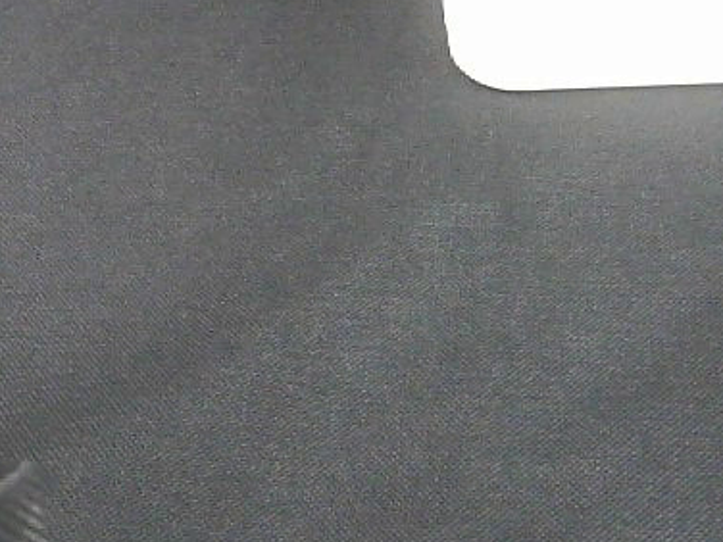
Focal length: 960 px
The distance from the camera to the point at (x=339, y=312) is 39.5 centimeters.
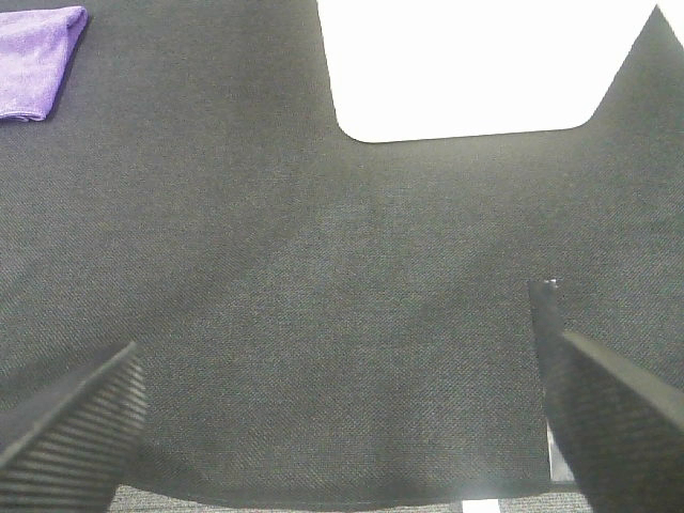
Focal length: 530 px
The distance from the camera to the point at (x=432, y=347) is 35.5 centimeters.
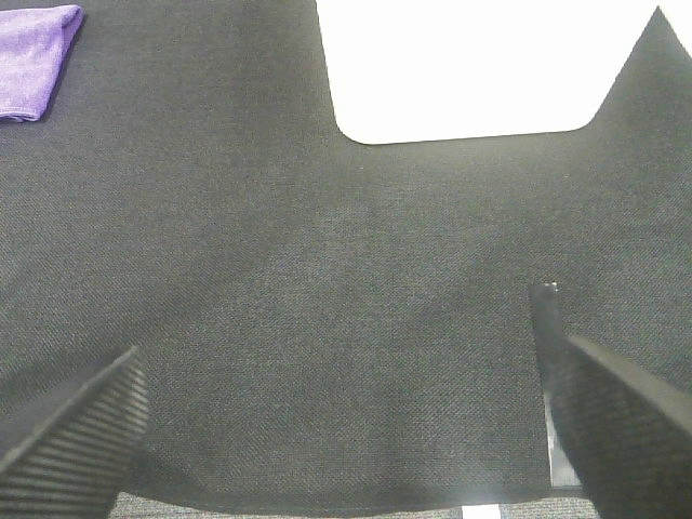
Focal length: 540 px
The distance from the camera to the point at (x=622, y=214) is 41.3 centimeters.
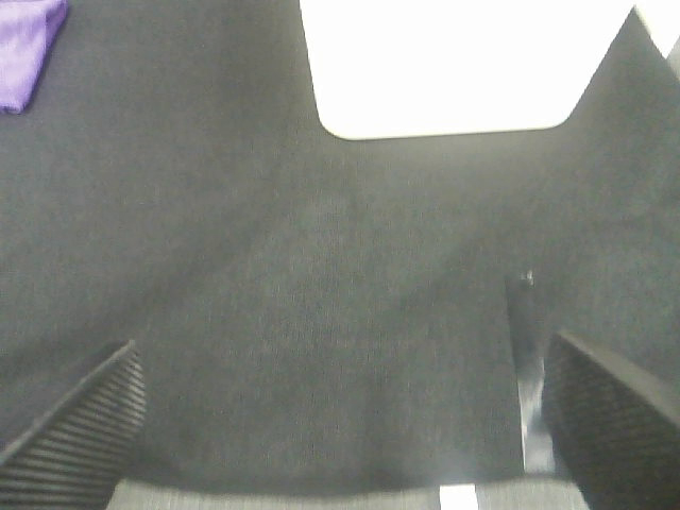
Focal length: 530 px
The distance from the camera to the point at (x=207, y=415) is 33.1 centimeters.
